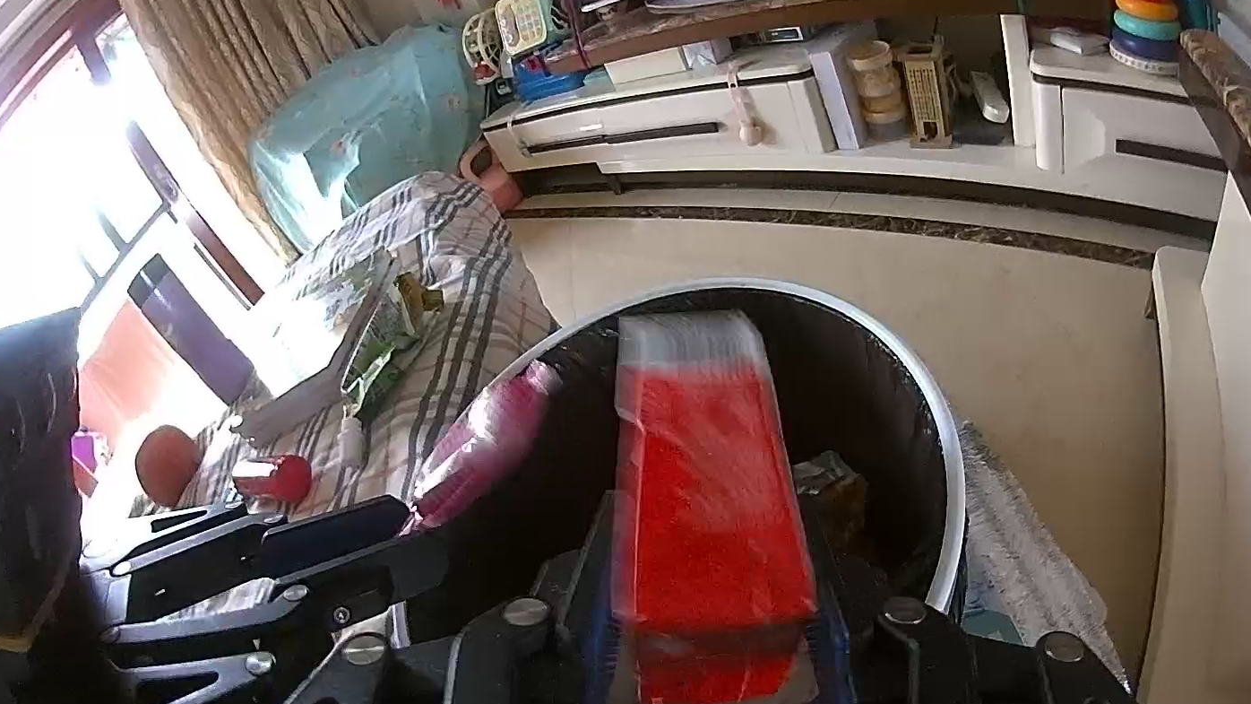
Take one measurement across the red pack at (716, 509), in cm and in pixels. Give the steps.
Real size ≈ 3.5 cm
Opposite edges: (614, 517), (798, 503)
Apparent size = √((798 - 614)² + (517 - 503)²) = 185 px
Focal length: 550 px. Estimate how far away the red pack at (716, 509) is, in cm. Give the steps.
Depth = focal length · real size / apparent size = 550 · 3.5 / 185 = 10.4 cm
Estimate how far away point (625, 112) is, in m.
1.201
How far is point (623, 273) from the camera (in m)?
1.209
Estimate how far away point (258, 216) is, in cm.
167.8
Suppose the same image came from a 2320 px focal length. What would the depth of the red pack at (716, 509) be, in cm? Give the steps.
Depth = focal length · real size / apparent size = 2320 · 3.5 / 185 = 43.9 cm
